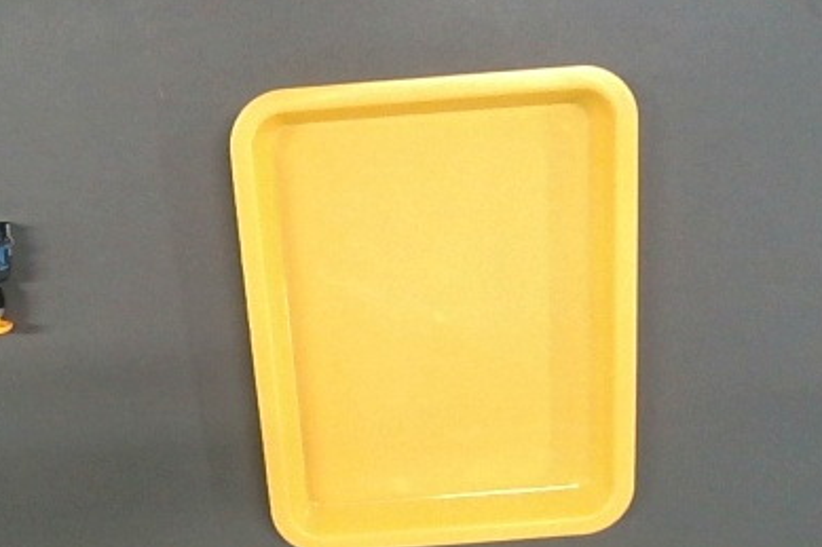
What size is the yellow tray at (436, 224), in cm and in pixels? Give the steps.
Actual span ≈ 33.0 cm
Edge pixels: (429, 78), (464, 541)
Span in pixels = √((464 - 429)² + (541 - 78)²) = 464 px
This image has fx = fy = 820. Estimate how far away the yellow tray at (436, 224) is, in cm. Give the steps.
Distance = focal length × actual span / span in pixels = 820 × 33.0 / 464 = 58.3 cm
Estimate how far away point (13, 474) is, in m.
0.62
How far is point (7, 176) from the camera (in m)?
0.57
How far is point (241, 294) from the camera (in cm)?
58.6
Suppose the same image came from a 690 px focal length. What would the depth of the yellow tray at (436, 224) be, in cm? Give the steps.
Distance = focal length × actual span / span in pixels = 690 × 33.0 / 464 = 49.1 cm
